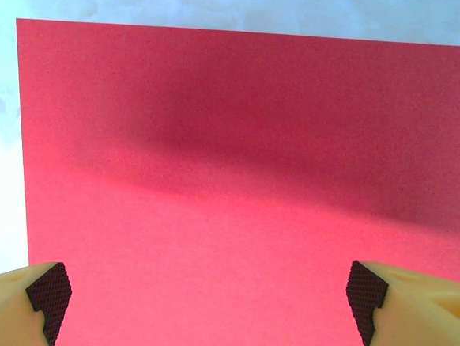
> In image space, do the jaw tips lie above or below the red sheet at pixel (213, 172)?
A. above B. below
B
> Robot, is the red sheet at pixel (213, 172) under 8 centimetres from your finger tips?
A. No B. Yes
B
